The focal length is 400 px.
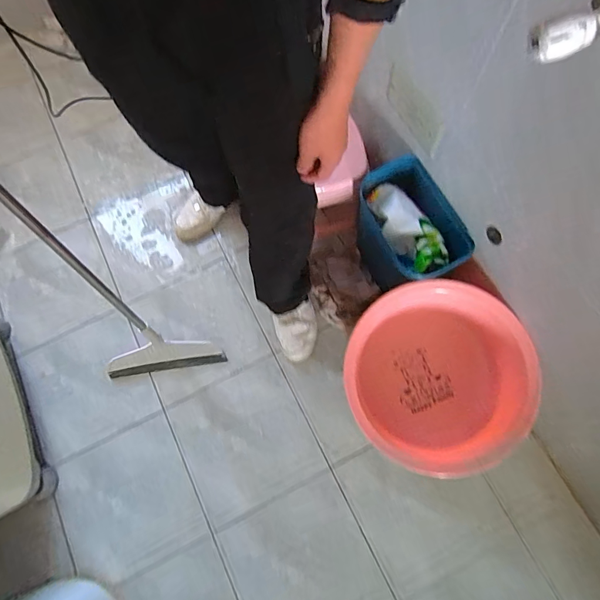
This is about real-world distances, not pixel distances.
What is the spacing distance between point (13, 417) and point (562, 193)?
3.604ft

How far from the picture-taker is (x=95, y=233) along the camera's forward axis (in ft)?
3.693

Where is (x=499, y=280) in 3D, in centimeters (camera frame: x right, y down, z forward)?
(38.4, -3.7, 77.1)

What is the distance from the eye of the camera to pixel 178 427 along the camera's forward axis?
0.957 m

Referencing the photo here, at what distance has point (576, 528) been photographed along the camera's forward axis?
832 mm

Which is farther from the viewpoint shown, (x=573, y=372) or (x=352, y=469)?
(x=352, y=469)

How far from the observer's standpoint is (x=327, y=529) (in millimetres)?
880

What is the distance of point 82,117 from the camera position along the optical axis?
1202 mm

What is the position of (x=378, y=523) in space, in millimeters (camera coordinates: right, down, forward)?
(173, 491, 878)

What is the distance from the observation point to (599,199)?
1.692 feet

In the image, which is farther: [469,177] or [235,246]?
[235,246]

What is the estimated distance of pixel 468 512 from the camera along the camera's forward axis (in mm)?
876

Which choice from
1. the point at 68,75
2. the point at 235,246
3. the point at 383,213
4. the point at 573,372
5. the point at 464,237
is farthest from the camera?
the point at 68,75

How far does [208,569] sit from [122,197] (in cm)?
96.6

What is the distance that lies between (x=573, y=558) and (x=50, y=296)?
4.445 ft

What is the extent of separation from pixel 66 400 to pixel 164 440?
10.18 inches

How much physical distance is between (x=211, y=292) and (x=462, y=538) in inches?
32.05

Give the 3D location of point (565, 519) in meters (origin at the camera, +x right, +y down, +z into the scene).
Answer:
(0.554, 0.458, 0.835)

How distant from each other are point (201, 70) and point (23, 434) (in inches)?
32.95

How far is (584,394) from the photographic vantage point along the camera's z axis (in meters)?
0.698

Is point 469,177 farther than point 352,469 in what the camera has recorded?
No

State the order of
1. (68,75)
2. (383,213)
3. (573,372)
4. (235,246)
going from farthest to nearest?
(68,75)
(235,246)
(383,213)
(573,372)

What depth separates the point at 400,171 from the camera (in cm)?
87.7
